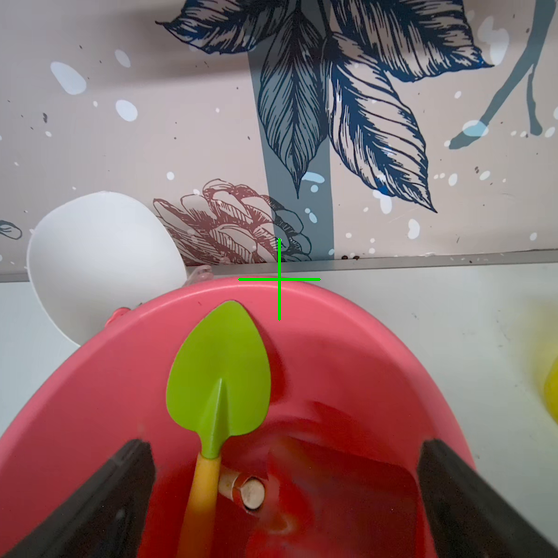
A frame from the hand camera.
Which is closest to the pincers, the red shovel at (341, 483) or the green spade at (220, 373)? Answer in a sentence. The hand is nearer to either the red shovel at (341, 483) or the green spade at (220, 373), and that one is the red shovel.
